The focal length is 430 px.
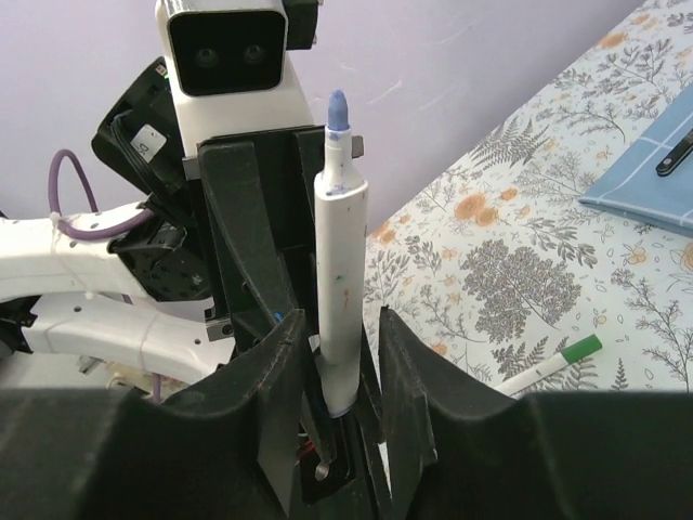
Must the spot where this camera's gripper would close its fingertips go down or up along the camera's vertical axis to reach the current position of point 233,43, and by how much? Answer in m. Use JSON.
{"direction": "up", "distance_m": 0.100}

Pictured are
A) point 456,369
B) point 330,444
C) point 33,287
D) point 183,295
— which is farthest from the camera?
point 33,287

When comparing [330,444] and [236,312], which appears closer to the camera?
[330,444]

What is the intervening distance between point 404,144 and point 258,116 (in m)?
0.518

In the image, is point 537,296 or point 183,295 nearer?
point 183,295

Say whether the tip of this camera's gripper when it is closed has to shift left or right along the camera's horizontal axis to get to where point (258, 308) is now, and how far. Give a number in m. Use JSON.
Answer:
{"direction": "left", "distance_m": 0.038}

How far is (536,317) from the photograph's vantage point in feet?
1.304

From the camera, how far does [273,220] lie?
18.4 centimetres

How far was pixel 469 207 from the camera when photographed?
0.566 m

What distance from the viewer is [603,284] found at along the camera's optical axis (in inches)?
14.65

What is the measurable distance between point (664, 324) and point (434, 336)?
0.211m

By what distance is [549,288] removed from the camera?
40.7cm

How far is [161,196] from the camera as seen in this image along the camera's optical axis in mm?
256

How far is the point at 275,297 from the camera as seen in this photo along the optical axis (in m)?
0.157

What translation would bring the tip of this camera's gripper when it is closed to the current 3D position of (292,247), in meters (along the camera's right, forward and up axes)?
(-0.023, 0.040, 0.027)

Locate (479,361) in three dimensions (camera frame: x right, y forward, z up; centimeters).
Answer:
(12.8, 41.2, -9.4)

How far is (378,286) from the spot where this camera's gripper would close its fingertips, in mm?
451

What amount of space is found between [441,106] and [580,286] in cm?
37.4

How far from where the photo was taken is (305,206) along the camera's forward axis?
7.25 inches

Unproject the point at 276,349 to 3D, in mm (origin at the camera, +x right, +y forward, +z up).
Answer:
(-17, 103, -20)

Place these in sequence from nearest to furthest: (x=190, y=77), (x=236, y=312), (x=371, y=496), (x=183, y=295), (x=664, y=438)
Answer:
(x=664, y=438), (x=190, y=77), (x=236, y=312), (x=183, y=295), (x=371, y=496)

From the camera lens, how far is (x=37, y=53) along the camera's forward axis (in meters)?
0.529

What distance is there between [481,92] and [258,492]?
682mm

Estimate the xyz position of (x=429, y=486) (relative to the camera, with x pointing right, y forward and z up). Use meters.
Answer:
(0.012, 0.062, -0.032)

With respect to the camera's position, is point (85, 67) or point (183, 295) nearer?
point (183, 295)

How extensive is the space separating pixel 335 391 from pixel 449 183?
539 mm

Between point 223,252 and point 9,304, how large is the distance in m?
0.340
